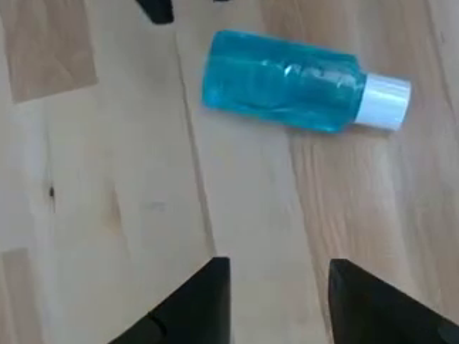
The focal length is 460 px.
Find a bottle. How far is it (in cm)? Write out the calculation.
Position in the image: (297, 84)
Opposite edges: (206, 64), (406, 108)
Size in the image = sqrt((406 - 206)^2 + (108 - 64)^2) = 205 px
True size ≈ 8.9 cm
Depth = focal length * true size / size in the image = 460 * 8.9 / 205 = 20.0 cm
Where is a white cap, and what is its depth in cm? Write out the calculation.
Position in the image: (385, 94)
Opposite edges: (378, 126), (390, 77)
Size in the image = sqrt((390 - 378)^2 + (126 - 77)^2) = 50 px
True size ≈ 2.2 cm
Depth = focal length * true size / size in the image = 460 * 2.2 / 50 = 20.2 cm
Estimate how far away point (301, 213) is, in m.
0.219
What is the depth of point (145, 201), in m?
0.228
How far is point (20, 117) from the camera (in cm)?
23.7
